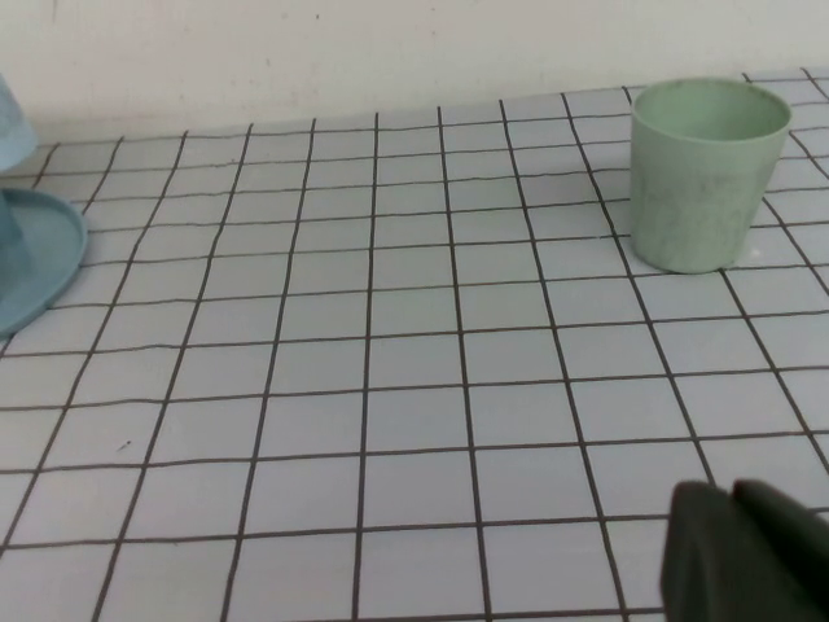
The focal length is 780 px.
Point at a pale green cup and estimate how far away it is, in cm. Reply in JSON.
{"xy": [707, 175], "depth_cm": 36.6}
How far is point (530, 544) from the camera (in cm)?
29.3
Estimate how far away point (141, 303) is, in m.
0.410
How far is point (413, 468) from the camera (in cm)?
32.1
